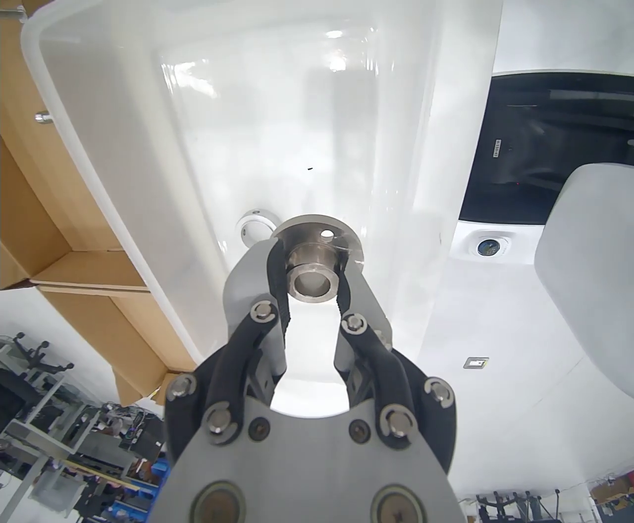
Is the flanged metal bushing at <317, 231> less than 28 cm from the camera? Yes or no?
yes

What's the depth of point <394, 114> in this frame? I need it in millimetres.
about 178 mm

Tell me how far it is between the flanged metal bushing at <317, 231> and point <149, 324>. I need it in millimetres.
about 420 mm

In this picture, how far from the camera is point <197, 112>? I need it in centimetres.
about 19.6 cm

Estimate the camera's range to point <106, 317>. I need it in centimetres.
about 37.9 cm

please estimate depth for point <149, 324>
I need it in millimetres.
about 407 mm

